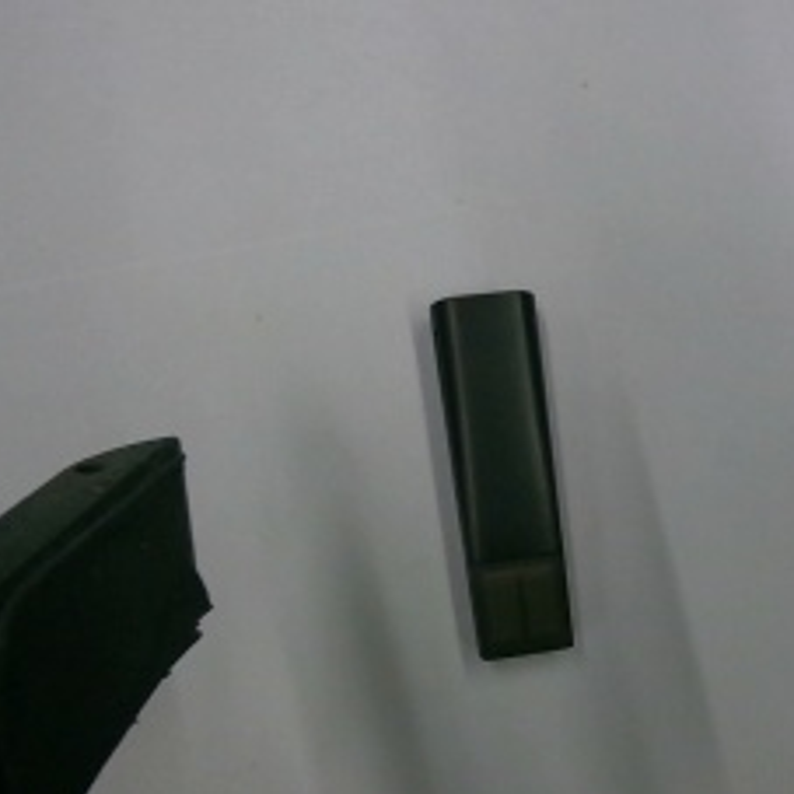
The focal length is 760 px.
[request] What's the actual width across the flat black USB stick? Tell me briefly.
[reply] Best guess: 17 mm.
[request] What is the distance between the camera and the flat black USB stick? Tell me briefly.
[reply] 130 mm, roughly.
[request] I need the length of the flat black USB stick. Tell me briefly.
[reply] That's around 62 mm.
